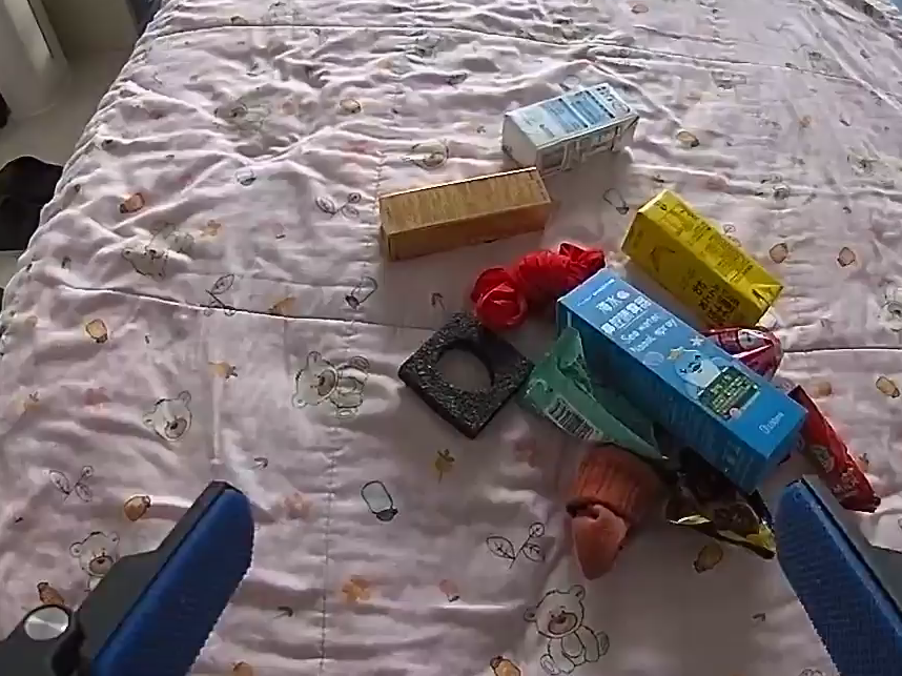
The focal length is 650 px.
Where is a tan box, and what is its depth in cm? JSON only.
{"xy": [437, 218], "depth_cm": 46.6}
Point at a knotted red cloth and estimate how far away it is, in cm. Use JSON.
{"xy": [501, 299], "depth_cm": 44.7}
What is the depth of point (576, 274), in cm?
45.7
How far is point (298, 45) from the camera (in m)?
0.609
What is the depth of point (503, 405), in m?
0.434
